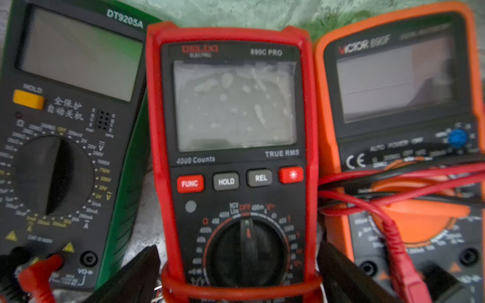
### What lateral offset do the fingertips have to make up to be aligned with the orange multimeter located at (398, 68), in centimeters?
Something like 8.3 cm right.

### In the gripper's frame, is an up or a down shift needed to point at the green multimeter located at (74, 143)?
Go up.

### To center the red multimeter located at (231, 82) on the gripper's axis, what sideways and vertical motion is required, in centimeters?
Go 0.3 cm left and 8.1 cm up.

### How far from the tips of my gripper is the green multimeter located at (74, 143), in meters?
I'd put it at 0.109 m.

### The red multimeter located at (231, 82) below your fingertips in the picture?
No.

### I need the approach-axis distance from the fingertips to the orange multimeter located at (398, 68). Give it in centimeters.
Around 3.5 cm to go.

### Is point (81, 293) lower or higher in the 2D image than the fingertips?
Point (81, 293) is lower in the 2D image.

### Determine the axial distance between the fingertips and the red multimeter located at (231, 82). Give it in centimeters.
Close to 1.8 cm.

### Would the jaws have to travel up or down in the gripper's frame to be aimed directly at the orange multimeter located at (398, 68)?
You'd move up.

